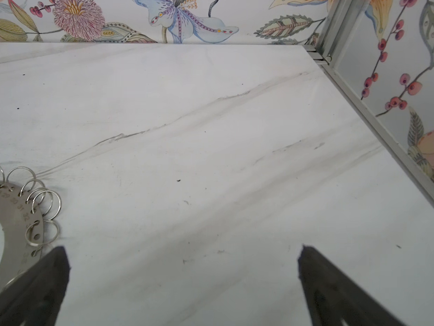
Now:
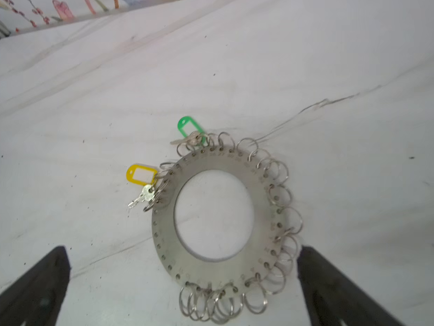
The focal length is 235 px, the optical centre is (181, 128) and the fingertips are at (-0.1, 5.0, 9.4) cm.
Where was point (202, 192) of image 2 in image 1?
out of view
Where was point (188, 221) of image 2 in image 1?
out of view
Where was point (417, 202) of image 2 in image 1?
[176, 221]
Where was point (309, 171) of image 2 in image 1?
[86, 201]
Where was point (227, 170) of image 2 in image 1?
out of view
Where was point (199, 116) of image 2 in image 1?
out of view
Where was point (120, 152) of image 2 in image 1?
out of view
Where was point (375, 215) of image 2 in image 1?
[140, 240]
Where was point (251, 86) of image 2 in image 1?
[55, 120]
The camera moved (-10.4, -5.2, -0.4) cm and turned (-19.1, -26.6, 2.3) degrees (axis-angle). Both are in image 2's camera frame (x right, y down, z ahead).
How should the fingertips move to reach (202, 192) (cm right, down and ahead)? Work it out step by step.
Match in image 1: out of view, so can't triangulate
Depth ≈ 26.0 cm
Right of the camera ≈ 2.3 cm
Down from the camera ≈ 6.7 cm
From the fingertips = (right, down, depth) - fingertips = (2.3, 6.7, 26.0) - (-0.1, 5.0, 9.4) = (2.4, 1.7, 16.6) cm
Is that point where the fingertips would close? no
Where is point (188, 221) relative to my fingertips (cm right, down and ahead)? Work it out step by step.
Match in image 1: out of view, so can't triangulate
Depth ≈ 25.2 cm
Right of the camera ≈ 0.7 cm
Down from the camera ≈ 9.4 cm
From the fingertips = (right, down, depth) - fingertips = (0.7, 9.4, 25.2) - (-0.1, 5.0, 9.4) = (0.8, 4.4, 15.8) cm
Is that point where the fingertips would close? no
